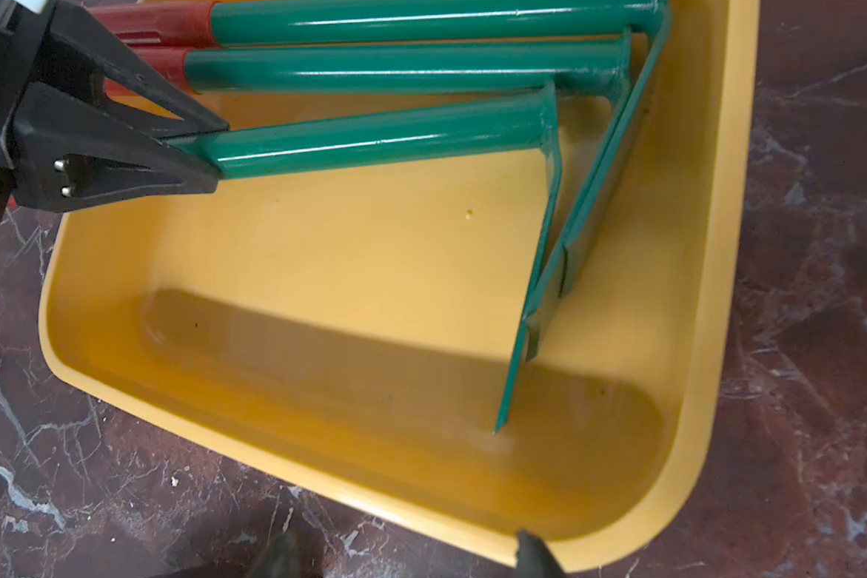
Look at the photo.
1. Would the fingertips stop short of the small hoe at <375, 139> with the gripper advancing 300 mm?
No.
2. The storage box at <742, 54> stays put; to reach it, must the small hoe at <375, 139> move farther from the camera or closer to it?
Closer.
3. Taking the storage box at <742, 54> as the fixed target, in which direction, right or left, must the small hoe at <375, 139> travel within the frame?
Right.
